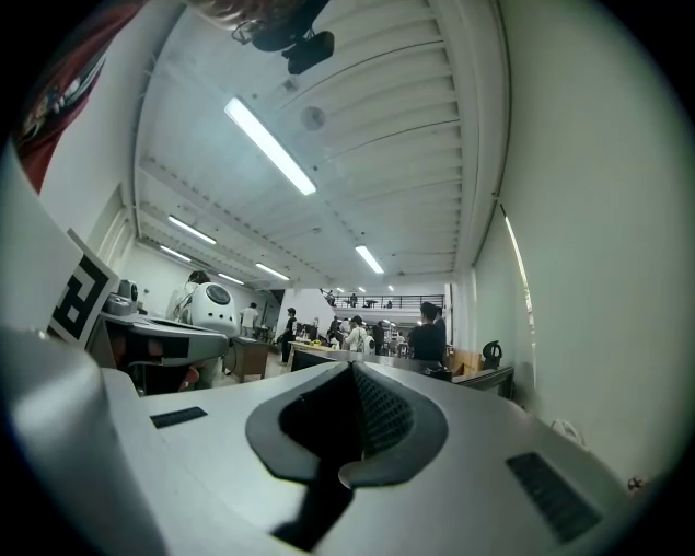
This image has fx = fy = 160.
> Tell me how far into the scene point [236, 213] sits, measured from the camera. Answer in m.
It's about 2.92m away.
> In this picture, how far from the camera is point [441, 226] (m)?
Around 2.52m.
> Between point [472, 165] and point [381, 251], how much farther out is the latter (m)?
Around 2.34m deeper.
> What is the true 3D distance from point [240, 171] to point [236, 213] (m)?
Just about 1.21m.
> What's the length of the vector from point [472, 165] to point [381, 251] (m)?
Best guess: 2.47m.
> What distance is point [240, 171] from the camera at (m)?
1.95m.
